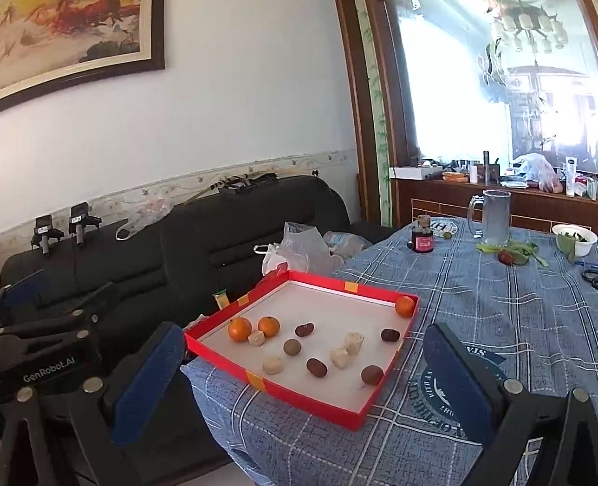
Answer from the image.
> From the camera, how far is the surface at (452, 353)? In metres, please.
approximately 0.086 metres
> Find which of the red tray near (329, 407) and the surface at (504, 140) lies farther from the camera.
the surface at (504, 140)
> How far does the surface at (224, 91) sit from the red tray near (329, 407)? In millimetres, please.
approximately 1548 millimetres
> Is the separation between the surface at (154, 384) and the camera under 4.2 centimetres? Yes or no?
no
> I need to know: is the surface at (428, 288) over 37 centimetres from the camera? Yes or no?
yes
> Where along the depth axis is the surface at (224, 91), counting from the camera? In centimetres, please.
approximately 136.0 centimetres
